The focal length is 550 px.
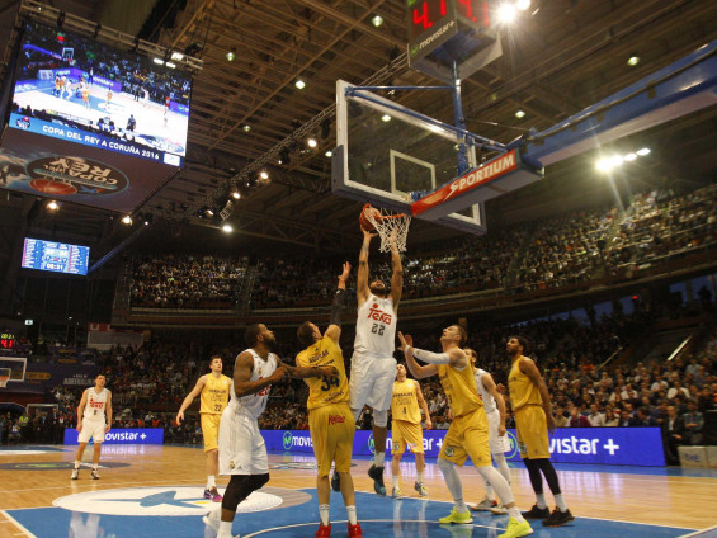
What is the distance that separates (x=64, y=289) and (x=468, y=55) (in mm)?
34934

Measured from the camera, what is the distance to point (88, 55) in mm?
12698

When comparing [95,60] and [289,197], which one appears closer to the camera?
[95,60]

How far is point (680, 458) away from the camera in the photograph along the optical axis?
12.9 m

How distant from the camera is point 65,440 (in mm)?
23777

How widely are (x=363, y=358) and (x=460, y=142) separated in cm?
479

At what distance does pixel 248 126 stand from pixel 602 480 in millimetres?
15367

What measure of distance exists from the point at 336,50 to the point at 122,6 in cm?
734

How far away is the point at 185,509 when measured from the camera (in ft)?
22.3

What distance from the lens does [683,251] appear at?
770 inches

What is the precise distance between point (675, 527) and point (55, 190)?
14.7m

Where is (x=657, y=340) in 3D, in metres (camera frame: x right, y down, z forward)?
(11.15, 2.68, 21.23)

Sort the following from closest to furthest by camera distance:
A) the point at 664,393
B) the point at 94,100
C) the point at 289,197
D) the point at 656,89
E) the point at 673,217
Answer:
1. the point at 656,89
2. the point at 94,100
3. the point at 664,393
4. the point at 673,217
5. the point at 289,197

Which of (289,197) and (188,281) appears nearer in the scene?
(289,197)

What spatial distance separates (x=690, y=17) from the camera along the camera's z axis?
15.0 metres

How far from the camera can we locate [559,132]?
7.05 meters

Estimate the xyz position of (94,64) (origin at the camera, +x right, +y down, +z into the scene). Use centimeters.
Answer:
(-625, -485, 1271)

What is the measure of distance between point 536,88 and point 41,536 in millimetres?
17153

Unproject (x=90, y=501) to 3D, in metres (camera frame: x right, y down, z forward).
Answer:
(-3.61, 3.14, 7.24)

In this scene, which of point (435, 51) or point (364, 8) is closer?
point (435, 51)

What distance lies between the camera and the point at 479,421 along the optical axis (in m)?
5.97

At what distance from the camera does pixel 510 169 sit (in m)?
7.30

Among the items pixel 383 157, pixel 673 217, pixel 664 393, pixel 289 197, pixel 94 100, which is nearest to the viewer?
pixel 383 157
